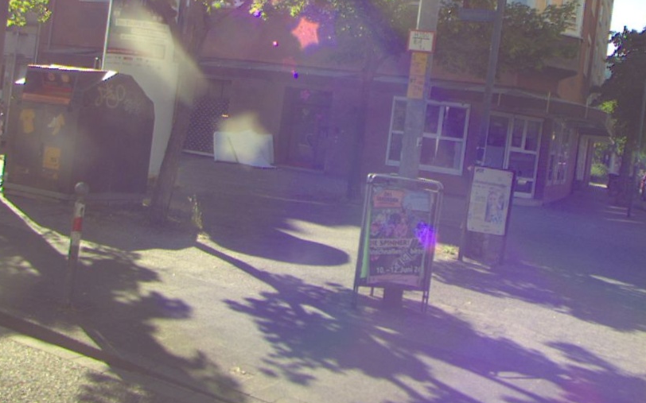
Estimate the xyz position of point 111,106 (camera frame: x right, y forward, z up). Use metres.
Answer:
(-2.88, 10.66, 1.26)

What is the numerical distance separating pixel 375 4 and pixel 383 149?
1357cm

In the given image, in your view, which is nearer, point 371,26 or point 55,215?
point 55,215

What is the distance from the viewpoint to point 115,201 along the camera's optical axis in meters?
11.0

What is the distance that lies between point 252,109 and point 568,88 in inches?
449

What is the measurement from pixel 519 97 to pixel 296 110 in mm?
8540

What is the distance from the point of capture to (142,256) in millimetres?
8278

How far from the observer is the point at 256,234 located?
422 inches

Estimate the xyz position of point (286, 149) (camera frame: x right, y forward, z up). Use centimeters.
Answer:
(-132, 2847, 184)

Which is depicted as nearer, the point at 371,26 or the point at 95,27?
the point at 371,26

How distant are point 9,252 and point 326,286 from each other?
3.11 meters

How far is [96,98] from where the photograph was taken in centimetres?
1041

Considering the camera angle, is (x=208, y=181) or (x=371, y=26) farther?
(x=208, y=181)

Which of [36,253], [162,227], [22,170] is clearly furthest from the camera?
[22,170]

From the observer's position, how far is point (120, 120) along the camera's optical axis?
428 inches

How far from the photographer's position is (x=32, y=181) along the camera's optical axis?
413 inches

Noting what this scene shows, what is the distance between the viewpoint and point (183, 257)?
848 centimetres

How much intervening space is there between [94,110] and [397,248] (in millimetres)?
5206

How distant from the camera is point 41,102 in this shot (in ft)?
34.3

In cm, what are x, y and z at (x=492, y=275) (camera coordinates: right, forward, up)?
(215, 999, -89)

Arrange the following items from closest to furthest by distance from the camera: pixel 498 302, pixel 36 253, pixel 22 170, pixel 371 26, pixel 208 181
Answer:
pixel 36 253 < pixel 498 302 < pixel 22 170 < pixel 371 26 < pixel 208 181

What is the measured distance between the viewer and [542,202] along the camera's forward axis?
26.3 m

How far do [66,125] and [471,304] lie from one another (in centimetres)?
564
